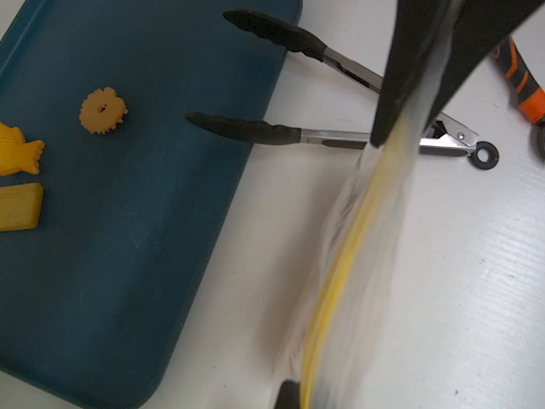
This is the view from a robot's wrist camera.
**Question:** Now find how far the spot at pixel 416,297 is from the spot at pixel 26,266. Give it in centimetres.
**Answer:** 31.5

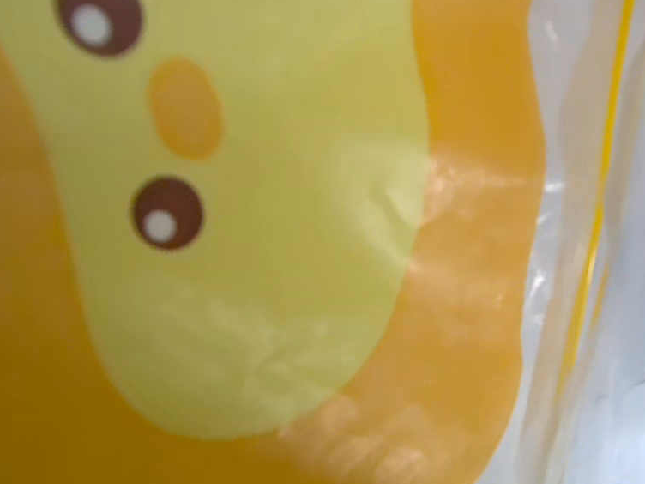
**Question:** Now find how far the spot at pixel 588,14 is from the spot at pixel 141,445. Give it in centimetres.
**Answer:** 10.7

